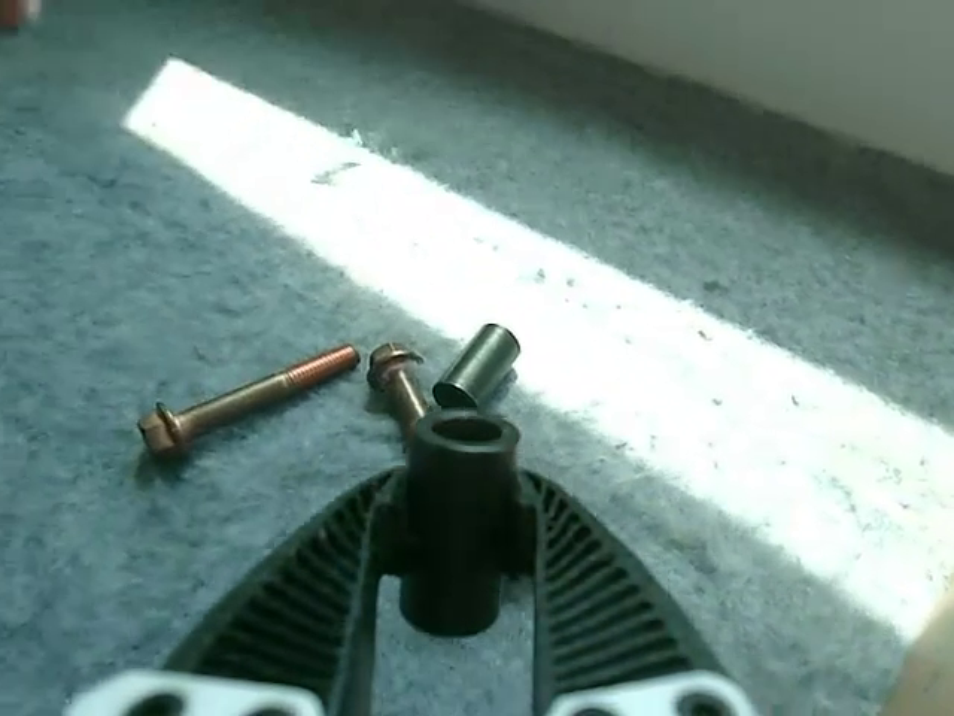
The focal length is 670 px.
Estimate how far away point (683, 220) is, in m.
0.32
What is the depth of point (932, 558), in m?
0.21
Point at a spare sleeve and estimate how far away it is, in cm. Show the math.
Position in the image: (480, 366)
Opposite edges: (460, 357), (497, 386)
Span in the image = √((497 − 460)² + (386 − 357)²) = 47 px
True span ≈ 1.6 cm
Distance from the camera = focal length × true span / span in the image = 670 × 1.6 / 47 = 22.8 cm
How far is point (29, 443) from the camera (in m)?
0.22
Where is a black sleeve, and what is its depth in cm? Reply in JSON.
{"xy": [458, 513], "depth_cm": 11.2}
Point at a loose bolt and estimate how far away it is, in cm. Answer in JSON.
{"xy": [246, 399], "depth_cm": 22.4}
